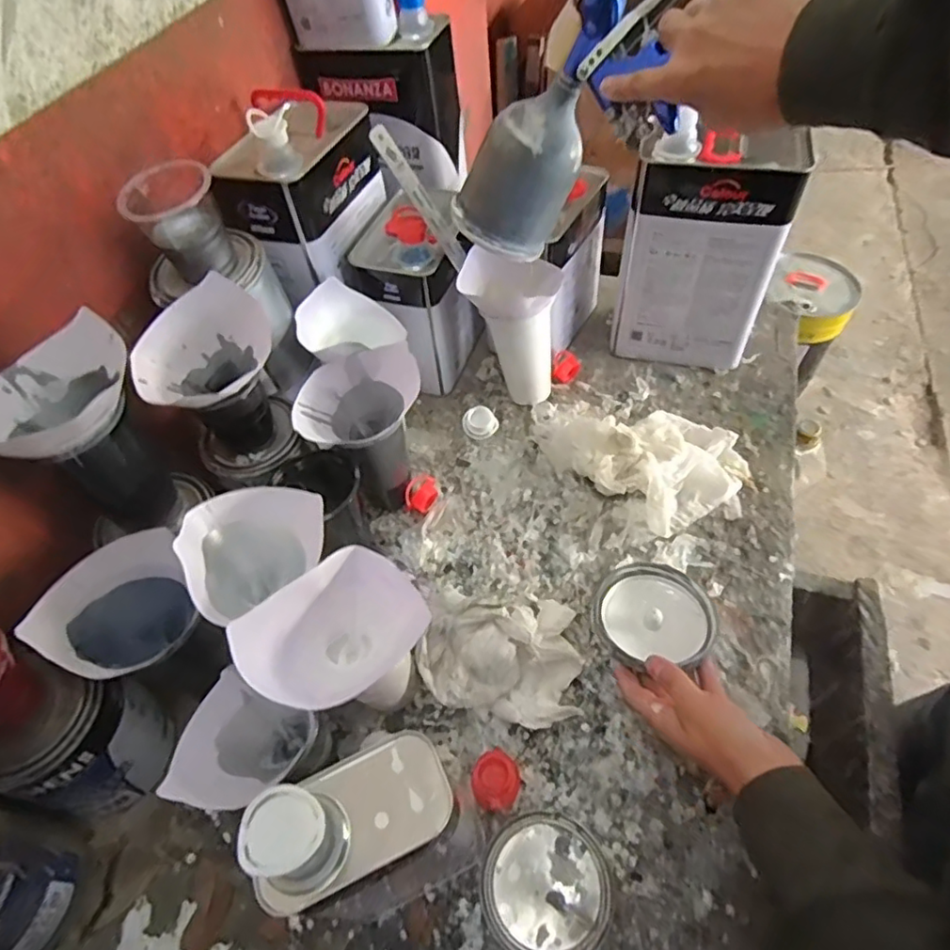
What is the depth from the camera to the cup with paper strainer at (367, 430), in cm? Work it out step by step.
Edge pixels: (388, 345), (388, 510)
Actual size parallel to the image plane ≈ 17.2 cm
Size in the image = 510 - 345 = 165 px
Focal length ≈ 600 px
Depth = focal length * actual size / size in the image = 600 * 17.2 / 165 = 62.5 cm
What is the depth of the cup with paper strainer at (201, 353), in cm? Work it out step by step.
Edge pixels: (217, 273), (218, 439)
Actual size parallel to the image plane ≈ 15.0 cm
Size in the image = sqrt((218 - 217)^2 + (439 - 273)^2) = 166 px
Depth = focal length * actual size / size in the image = 600 * 15.0 / 166 = 54.2 cm
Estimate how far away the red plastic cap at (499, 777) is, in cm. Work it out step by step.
Edge pixels: (495, 748), (495, 813)
Actual size parallel to the image plane ≈ 5.4 cm
Size in the image = 813 - 748 = 65 px
Depth = focal length * actual size / size in the image = 600 * 5.4 / 65 = 49.8 cm
